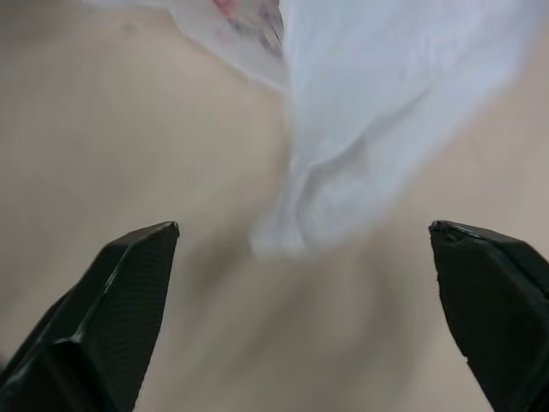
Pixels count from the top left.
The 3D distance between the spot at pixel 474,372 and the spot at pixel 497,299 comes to 2 centimeters.
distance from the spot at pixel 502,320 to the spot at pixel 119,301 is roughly 8 centimeters
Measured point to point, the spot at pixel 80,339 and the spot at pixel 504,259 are 8 centimeters apart.
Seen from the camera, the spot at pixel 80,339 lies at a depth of 6 centimeters.
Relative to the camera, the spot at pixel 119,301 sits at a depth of 7 centimeters.
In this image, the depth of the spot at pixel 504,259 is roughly 7 centimeters.
